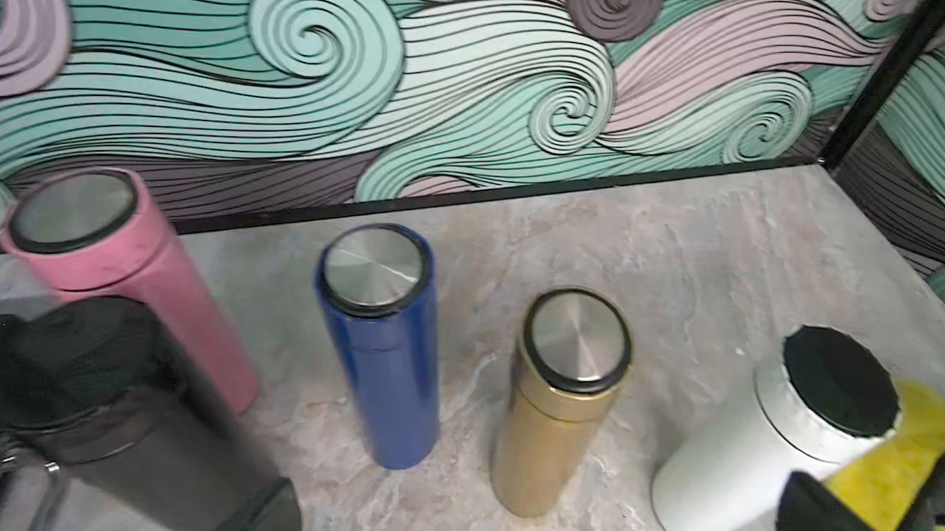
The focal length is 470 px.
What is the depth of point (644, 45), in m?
0.580
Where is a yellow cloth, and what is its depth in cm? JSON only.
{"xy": [879, 486], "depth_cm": 40.5}
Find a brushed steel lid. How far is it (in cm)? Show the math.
Position in the image: (372, 266)
Edge pixels: (323, 276), (422, 258)
Size in the image = √((422 − 323)² + (276 − 258)²) = 101 px
Actual size ≈ 5.2 cm
Depth = focal length × actual size ÷ size in the image = 470 × 5.2 ÷ 101 = 24.2 cm
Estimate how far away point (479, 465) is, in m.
0.415
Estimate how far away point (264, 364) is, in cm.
44.6
